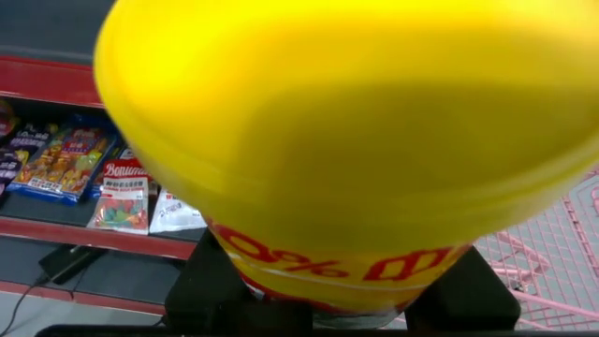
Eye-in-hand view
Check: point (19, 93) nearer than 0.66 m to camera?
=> yep
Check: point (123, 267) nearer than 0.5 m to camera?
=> nope
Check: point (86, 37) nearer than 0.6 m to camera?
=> yep
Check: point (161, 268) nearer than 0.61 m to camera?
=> nope
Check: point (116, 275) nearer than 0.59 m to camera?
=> nope
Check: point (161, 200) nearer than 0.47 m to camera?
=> nope
